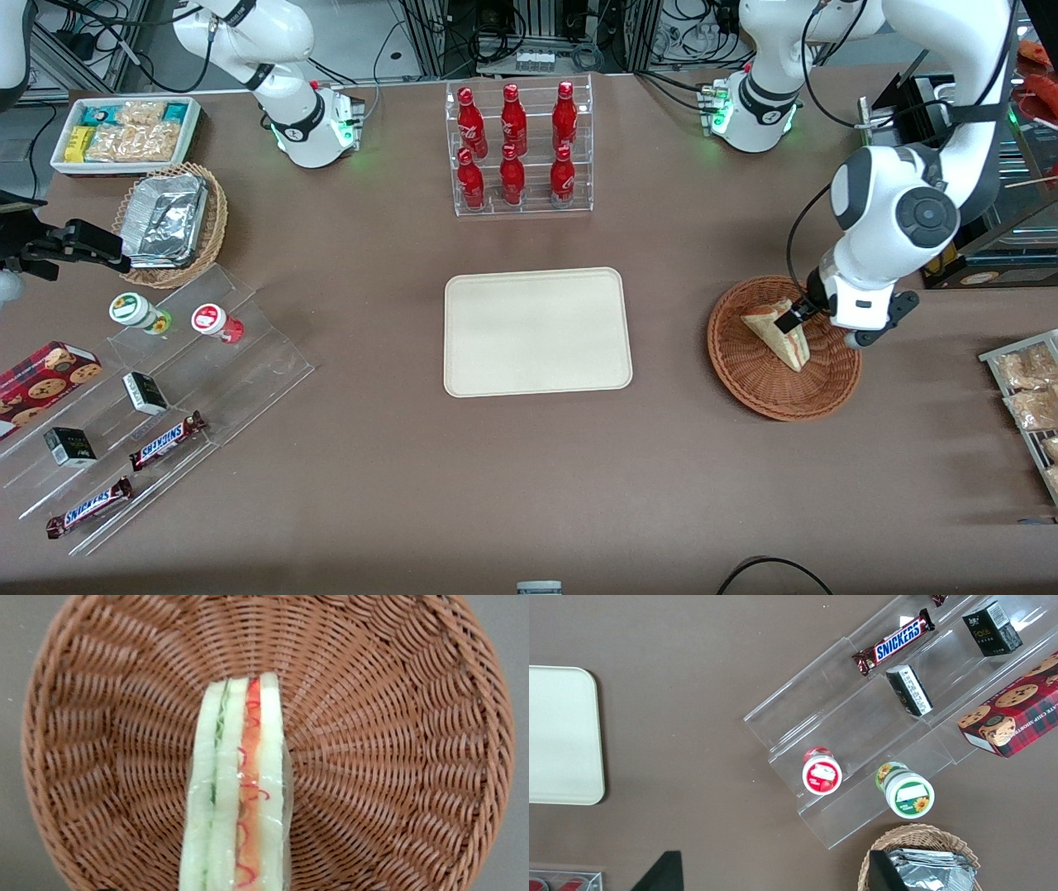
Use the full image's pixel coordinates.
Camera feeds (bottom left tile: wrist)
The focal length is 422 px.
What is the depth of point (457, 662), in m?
0.240
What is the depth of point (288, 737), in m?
0.284
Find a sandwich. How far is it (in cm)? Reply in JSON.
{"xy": [236, 811], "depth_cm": 20.6}
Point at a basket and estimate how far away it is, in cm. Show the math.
Location: (395, 714)
Edge pixels: (54, 862), (478, 626)
Size in the image = sqrt((478 - 54)^2 + (862 - 626)^2) = 485 px
Real size: about 29.1 cm
Depth = focal length * real size / size in the image = 422 * 29.1 / 485 = 25.3 cm
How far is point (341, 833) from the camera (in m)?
0.295
